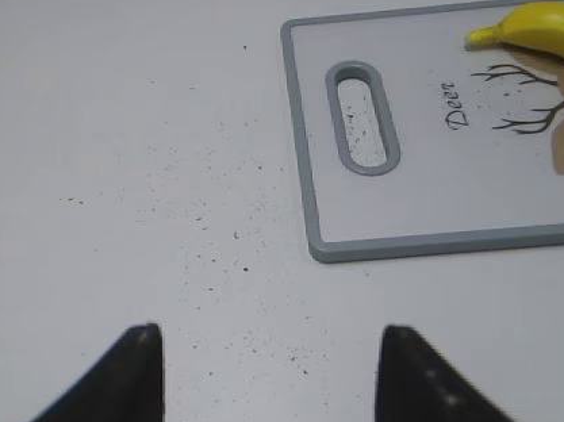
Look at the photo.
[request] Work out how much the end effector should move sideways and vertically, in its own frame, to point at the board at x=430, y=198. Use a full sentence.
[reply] In the end effector's frame, pointing the fingers straight at the board at x=430, y=198 calls for a shift of 3.9 inches to the right and 2.6 inches down.
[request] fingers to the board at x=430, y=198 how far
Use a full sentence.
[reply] The separation between the fingertips and the board at x=430, y=198 measures 11.8 inches.
